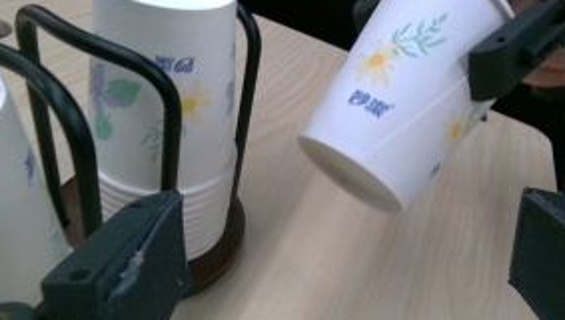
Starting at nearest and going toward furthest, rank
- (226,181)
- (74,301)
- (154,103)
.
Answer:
(74,301) < (154,103) < (226,181)

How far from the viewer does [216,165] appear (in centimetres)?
20.3

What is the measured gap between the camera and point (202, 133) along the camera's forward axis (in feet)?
0.608

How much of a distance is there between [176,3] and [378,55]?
0.245ft

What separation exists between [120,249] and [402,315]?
0.211m

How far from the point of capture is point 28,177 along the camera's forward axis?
11.8 cm

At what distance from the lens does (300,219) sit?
28.8 cm

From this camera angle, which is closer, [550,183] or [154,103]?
[154,103]

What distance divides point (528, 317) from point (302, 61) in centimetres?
33.1

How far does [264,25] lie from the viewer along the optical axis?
0.536 m

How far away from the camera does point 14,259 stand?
0.378 feet

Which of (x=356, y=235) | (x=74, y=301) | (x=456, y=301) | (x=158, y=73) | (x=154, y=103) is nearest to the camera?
(x=74, y=301)

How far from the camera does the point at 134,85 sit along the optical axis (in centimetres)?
16.7

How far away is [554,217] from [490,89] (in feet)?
0.286

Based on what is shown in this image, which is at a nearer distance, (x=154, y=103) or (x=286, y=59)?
(x=154, y=103)

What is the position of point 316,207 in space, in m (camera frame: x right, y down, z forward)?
(0.024, 0.033, 0.301)

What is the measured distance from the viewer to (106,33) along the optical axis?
16.1cm

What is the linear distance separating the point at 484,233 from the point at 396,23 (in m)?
0.222

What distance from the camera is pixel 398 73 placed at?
153 mm

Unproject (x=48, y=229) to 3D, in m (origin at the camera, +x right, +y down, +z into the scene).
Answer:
(-0.068, 0.020, 0.130)

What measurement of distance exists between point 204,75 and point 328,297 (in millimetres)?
144

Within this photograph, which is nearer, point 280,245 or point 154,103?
point 154,103

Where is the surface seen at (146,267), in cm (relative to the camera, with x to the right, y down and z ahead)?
(-2.4, 1.9, 7.8)
